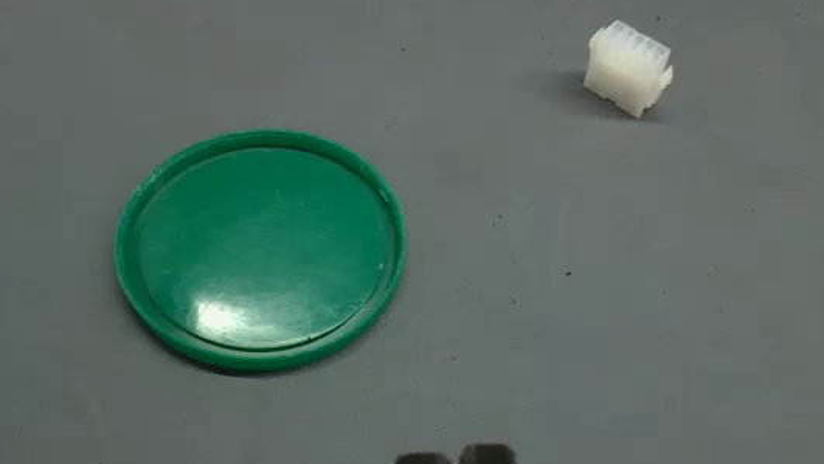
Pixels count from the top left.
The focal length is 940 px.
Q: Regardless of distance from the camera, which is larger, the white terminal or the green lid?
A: green lid
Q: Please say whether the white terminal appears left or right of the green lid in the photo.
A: right
